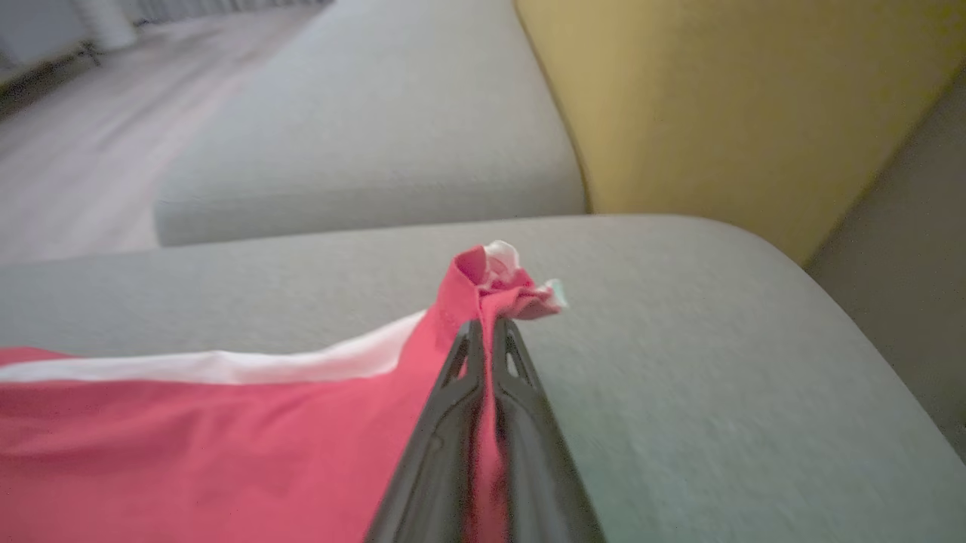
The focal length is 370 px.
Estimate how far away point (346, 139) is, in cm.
46.1
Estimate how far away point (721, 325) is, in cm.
24.1
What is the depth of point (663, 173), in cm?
39.0
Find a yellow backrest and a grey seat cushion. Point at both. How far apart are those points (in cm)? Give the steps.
Yellow backrest: at (742, 104), depth ≈ 32.1 cm
Grey seat cushion: at (390, 129), depth ≈ 46.9 cm
Gap in the image plane ≈ 35.0 cm
Depth gap = 46.9 − 32.1 = 14.8 cm
Total distance = √(gap in the image plane² + depth gap²) = √(35.0² + 14.8²) = 38.0 cm
